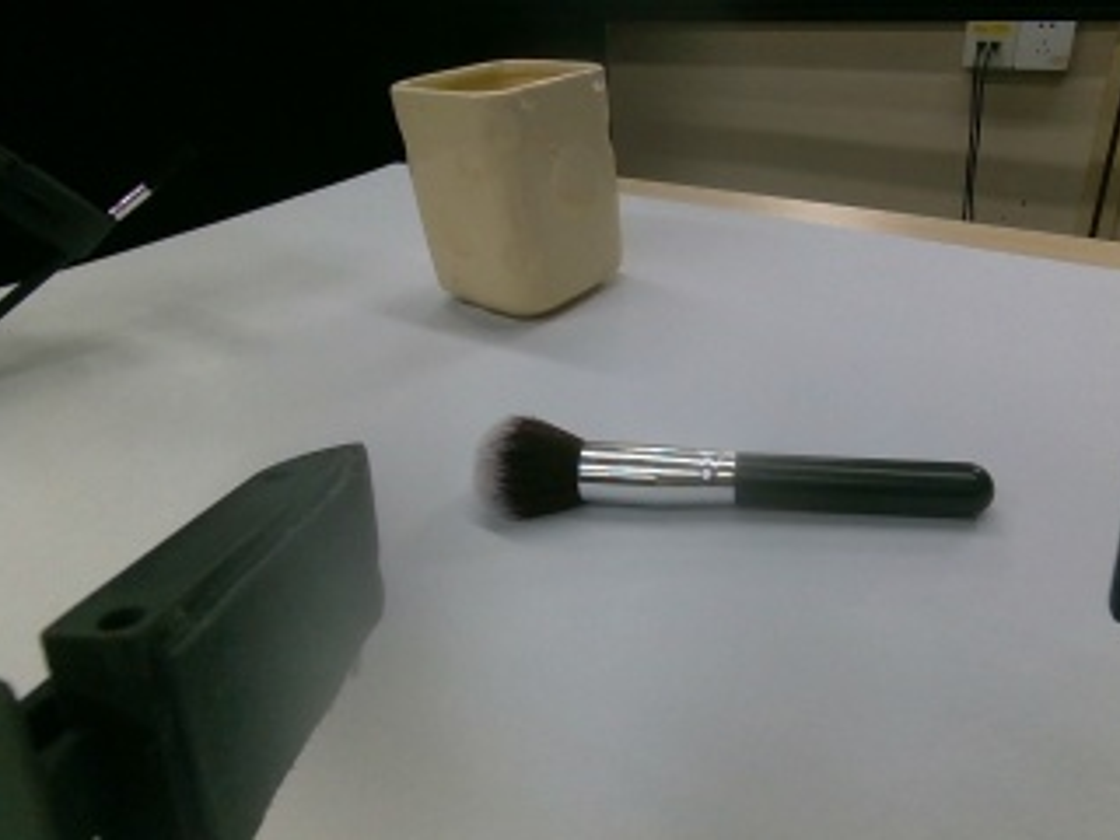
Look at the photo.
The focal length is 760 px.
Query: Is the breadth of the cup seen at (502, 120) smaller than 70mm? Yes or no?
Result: No
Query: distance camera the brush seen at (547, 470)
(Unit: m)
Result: Close to 0.246m.
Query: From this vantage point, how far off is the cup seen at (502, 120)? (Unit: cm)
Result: Roughly 32.5cm from the viewpoint.
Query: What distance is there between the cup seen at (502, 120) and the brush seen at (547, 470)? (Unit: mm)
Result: I'd say 168mm.
